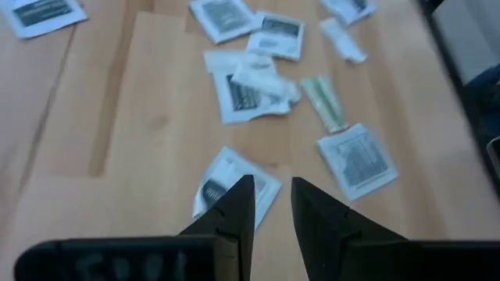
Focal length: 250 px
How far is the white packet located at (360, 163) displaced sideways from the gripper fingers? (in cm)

right by 7.6

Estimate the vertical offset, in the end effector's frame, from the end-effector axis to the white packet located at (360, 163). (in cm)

down by 2.9

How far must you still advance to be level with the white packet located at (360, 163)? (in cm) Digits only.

8.8

